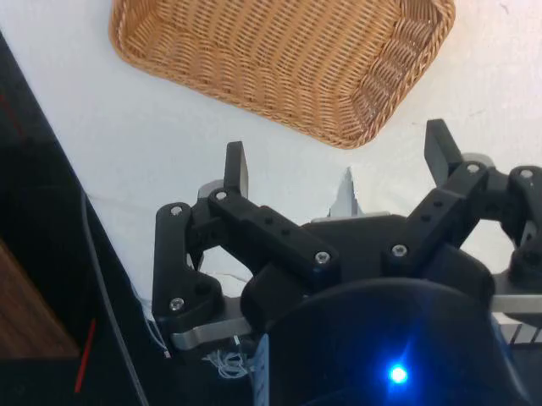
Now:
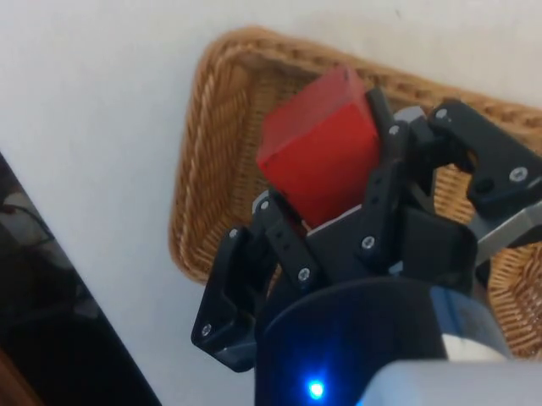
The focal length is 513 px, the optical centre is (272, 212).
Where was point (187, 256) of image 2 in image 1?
[123, 40]
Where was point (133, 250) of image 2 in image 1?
[66, 40]
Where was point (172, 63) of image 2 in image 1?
out of view
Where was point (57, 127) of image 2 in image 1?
out of view
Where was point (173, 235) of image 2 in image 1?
[113, 20]
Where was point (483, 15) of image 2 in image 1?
out of view
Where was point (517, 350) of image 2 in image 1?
[348, 137]
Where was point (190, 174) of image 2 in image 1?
out of view
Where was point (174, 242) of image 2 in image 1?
[113, 26]
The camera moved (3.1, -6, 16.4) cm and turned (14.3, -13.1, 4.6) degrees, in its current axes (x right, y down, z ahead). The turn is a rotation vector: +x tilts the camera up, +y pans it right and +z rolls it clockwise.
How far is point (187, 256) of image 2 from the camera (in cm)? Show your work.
Same point in image 1: (123, 40)
Lens distortion: small
With the camera's turn undone = (123, 40) rotated by (-14.3, 13.1, -4.6) degrees = (241, 185)
Shift in y = 185 − 256 = -71 px
Pixels from centre = 185 − 212 = -27 px
Depth = (focal length × move down − pixels from centre × move ahead) / shift = (513 × (-6) − (-27) × 16.4) / (-71) = (-3078 − (-442.8)) / (-71) = -2635.2 / (-71) = 37.1 cm
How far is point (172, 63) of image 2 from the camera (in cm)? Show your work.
Same point in image 1: out of view, so can't triangulate
Estimated depth ≈ 36.8 cm
